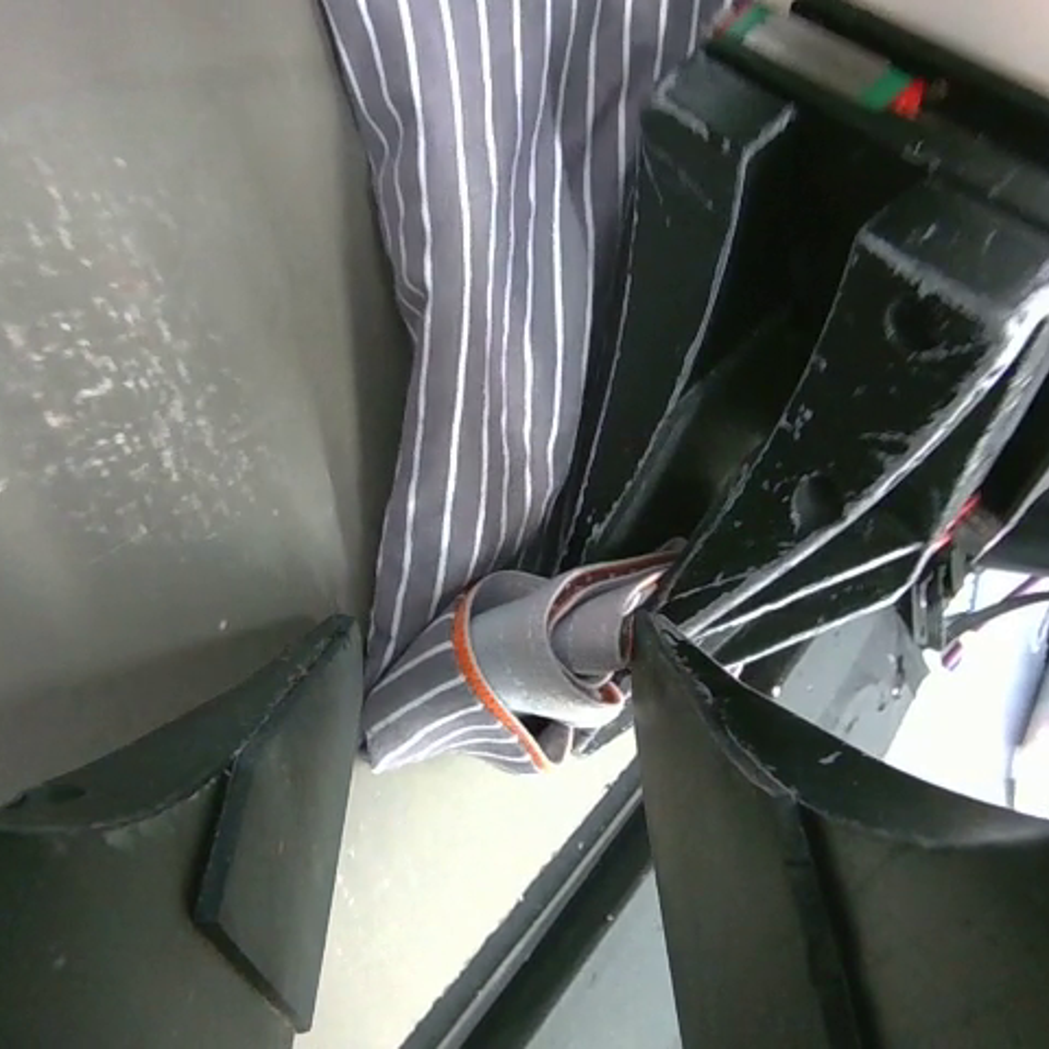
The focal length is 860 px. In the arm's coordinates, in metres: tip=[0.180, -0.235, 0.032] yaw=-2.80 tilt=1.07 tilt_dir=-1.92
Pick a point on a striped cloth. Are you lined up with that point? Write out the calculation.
Striped cloth: pixel (499, 110)
Going straight down, the gripper lands at: (493, 635)
Offset right in the picture ~ 0.005 m
Offset up in the picture ~ 0.089 m
Picture right, in the arm's axes = (cos(yaw), sin(yaw)) = (cos(-2.80), sin(-2.80)) = (-0.942, -0.335)
Picture up, in the arm's axes = (-sin(yaw), cos(yaw)) = (0.335, -0.942)
Move = offset right * picture right + offset up * picture up = 0.005 * (-0.942, -0.335) + 0.089 * (0.335, -0.942) = (0.025, -0.086) m
New position = tip + move = (0.180, -0.235) + (0.025, -0.086) = (0.205, -0.321) m
Distance to move = sqrt(0.025**2 + (-0.086)**2) = 0.090 m
Lined up (within 0.02 m)? 0.090 >= 0.02, so no
